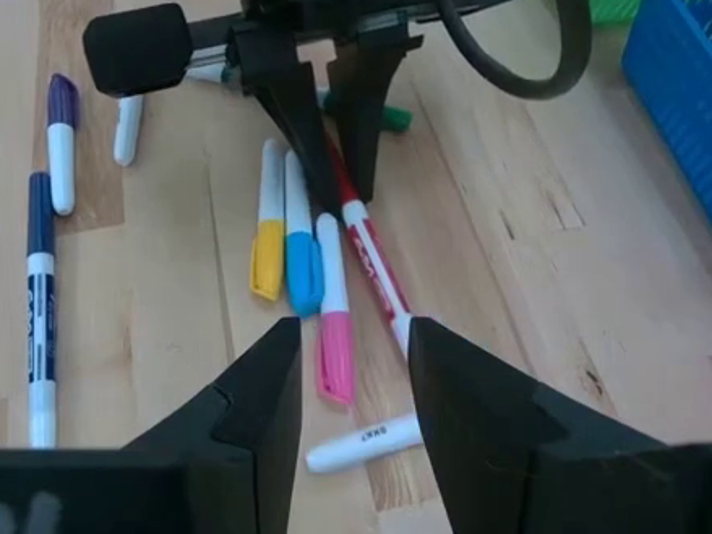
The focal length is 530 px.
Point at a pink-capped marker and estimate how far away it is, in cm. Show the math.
Pixel: (338, 328)
Edge pixels: (334, 218), (336, 401)
Span in the image = sqrt((336 - 334)^2 + (401 - 218)^2) = 183 px
Actual span ≈ 8.3 cm
Depth = focal length * actual span / span in the image = 530 * 8.3 / 183 = 24.0 cm
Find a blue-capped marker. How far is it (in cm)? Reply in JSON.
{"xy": [300, 244], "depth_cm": 23.7}
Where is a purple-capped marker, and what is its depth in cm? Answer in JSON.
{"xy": [64, 96], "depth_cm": 28.1}
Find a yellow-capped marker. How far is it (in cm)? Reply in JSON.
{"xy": [268, 242], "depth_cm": 23.8}
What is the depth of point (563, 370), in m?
0.221
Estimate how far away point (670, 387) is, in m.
0.217
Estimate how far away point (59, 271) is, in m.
0.244
